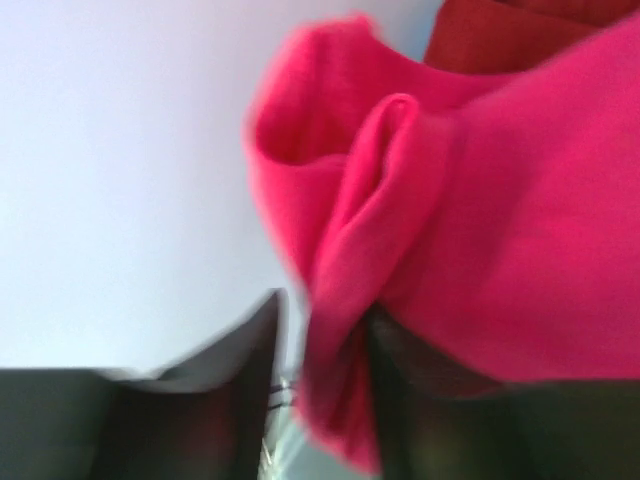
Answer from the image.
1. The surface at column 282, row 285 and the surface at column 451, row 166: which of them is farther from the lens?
the surface at column 282, row 285
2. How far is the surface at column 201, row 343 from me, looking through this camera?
Somewhere near 365 mm.
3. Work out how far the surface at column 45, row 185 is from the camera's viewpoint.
Its depth is about 205 mm.
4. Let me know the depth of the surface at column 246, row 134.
The camera is 236 mm from the surface at column 246, row 134.
